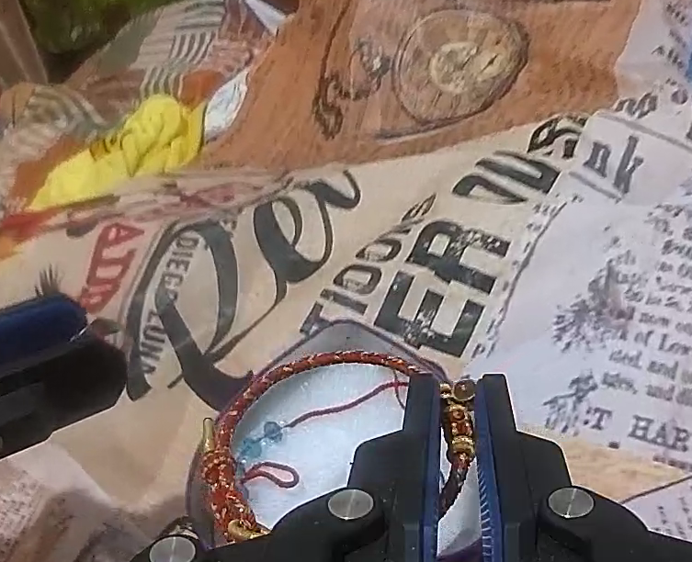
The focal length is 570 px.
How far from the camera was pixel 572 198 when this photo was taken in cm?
26.9

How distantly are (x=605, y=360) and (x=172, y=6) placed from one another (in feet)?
3.593

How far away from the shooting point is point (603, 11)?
42.3 centimetres

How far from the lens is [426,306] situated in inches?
9.67

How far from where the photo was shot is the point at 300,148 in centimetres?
52.6

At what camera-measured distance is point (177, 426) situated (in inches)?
9.51

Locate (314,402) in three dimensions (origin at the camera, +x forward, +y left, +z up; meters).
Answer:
(0.202, 0.012, -0.044)

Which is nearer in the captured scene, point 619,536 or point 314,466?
point 619,536

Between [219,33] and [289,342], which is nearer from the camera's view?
[289,342]

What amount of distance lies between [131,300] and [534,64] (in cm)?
35.8

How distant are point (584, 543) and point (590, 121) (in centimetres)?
30.5

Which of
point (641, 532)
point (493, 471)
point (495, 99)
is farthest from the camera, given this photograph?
point (495, 99)

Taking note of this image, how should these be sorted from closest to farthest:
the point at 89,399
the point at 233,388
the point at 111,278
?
the point at 89,399 < the point at 233,388 < the point at 111,278

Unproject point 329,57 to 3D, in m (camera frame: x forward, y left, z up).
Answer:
(0.538, 0.022, 0.222)

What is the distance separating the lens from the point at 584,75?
0.381 m

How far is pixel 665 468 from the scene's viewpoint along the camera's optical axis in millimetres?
169

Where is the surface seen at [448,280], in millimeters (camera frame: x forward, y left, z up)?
(247, -45, 0)

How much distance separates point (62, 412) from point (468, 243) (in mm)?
188

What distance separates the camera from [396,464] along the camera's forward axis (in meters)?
0.091

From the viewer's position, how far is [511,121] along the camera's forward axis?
0.410m

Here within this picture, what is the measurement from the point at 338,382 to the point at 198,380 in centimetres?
8.2

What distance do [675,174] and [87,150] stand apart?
1.918 feet

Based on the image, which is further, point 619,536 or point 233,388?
point 233,388
